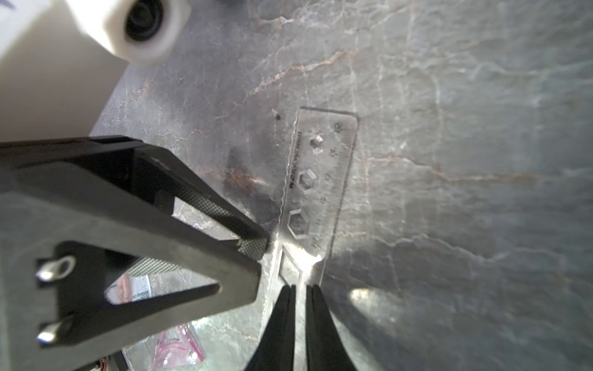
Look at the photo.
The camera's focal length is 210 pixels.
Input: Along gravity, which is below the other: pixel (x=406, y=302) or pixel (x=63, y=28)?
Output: pixel (x=406, y=302)
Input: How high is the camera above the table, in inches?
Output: 3.4
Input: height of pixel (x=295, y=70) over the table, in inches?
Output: 0.0
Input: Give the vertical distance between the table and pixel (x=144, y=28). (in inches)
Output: 2.3
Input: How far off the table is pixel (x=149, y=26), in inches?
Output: 2.3
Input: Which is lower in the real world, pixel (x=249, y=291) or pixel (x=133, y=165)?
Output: pixel (x=249, y=291)
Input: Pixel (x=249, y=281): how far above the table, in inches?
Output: 1.2
